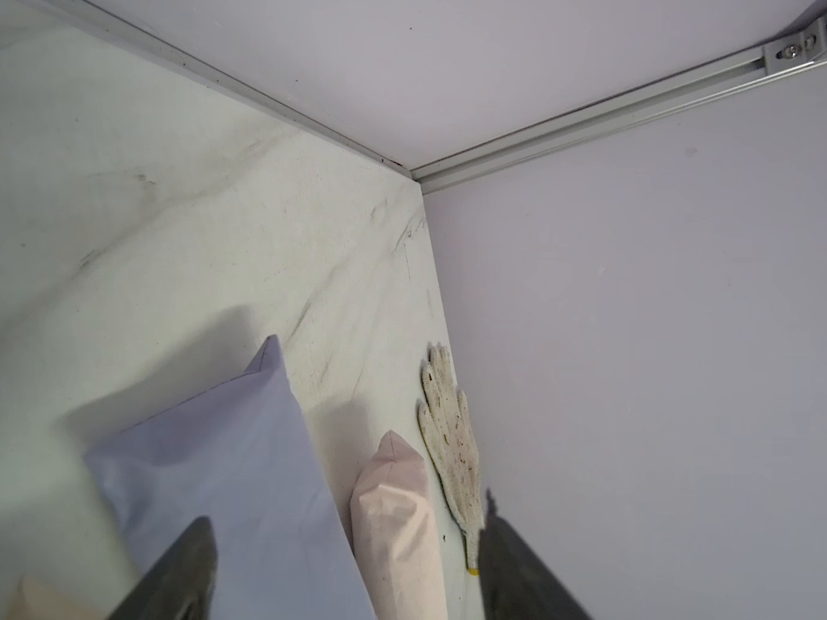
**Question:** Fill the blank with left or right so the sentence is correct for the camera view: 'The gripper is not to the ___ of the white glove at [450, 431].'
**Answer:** Right.

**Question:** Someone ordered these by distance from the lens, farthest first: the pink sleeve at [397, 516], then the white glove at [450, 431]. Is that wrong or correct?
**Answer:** Wrong.

